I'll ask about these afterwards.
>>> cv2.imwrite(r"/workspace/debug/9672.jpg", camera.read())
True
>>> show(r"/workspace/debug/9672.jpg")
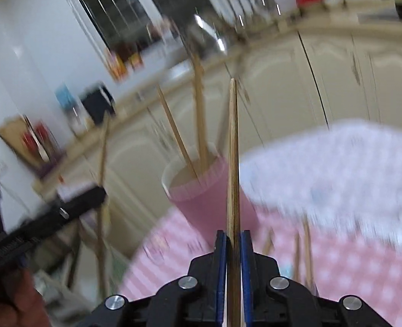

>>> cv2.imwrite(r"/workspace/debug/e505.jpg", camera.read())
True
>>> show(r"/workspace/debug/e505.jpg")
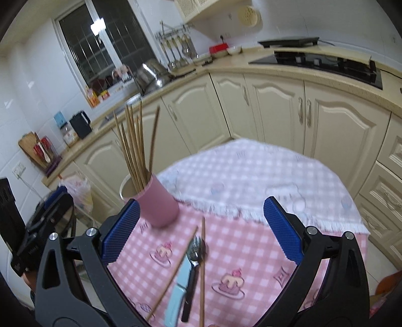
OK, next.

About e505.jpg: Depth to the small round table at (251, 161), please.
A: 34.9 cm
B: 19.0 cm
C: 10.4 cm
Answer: A
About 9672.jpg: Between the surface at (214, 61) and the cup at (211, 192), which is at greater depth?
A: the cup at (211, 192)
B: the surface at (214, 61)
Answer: B
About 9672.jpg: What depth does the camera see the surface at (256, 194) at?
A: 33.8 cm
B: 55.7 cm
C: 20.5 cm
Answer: A
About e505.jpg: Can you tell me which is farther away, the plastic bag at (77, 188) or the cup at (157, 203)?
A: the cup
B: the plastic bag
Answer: B
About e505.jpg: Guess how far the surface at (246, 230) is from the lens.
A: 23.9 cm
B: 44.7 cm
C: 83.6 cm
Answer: A
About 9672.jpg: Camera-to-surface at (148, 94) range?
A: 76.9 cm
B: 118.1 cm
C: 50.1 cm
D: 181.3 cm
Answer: B
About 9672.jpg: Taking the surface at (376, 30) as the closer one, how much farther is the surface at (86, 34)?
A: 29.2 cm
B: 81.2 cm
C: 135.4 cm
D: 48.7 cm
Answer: B
